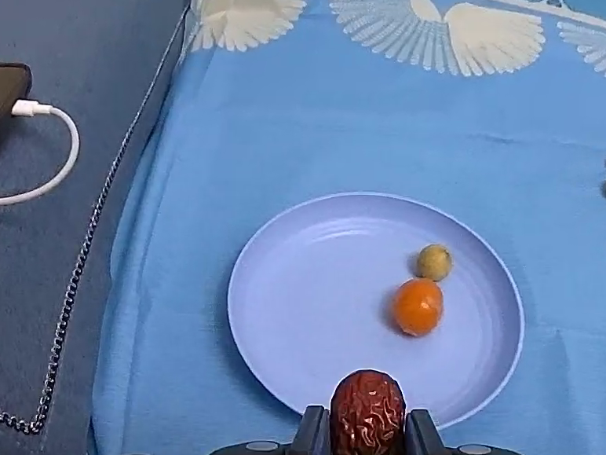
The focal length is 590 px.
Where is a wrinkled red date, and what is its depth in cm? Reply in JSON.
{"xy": [368, 405], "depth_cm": 14.3}
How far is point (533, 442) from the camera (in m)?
0.36
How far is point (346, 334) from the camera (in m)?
0.40
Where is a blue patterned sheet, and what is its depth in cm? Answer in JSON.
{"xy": [450, 132], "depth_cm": 55.7}
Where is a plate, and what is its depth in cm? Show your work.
Location: (315, 281)
Opposite edges: (229, 291), (523, 322)
Apparent size = √((523 − 229)² + (322 − 291)²) = 296 px
Actual size ≈ 20.3 cm
Depth = focal length × actual size / apparent size = 590 × 20.3 / 296 = 40.5 cm
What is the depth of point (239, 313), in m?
0.38
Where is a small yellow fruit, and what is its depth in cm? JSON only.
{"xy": [433, 263], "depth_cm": 42.3}
